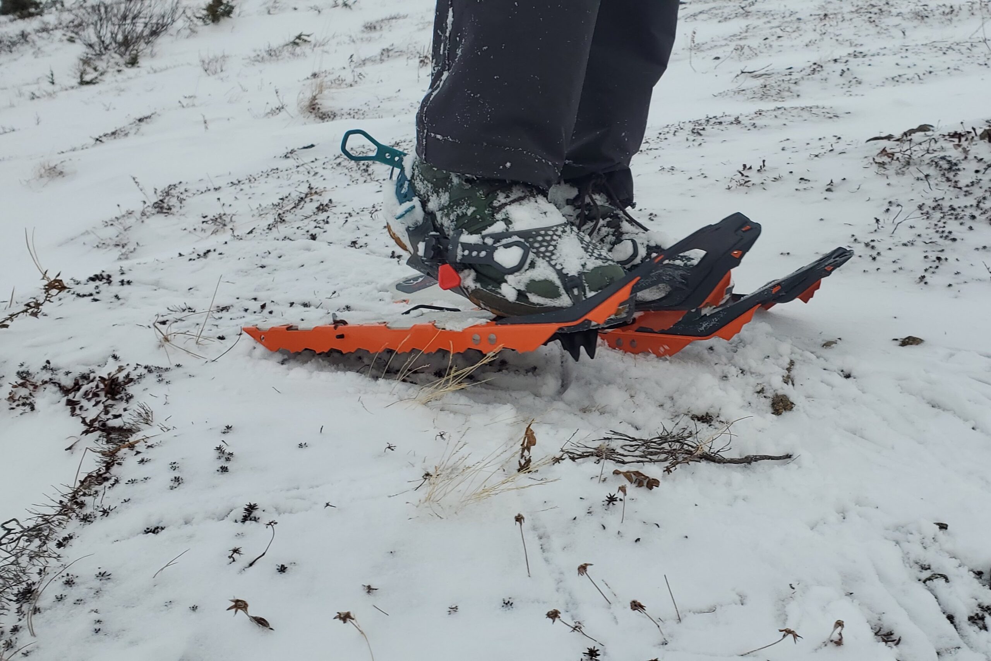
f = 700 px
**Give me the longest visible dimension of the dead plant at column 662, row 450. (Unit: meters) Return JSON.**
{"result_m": 0.223}

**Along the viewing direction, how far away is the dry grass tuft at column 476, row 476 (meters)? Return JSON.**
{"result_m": 0.653}

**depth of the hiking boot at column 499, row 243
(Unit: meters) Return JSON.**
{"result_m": 0.774}

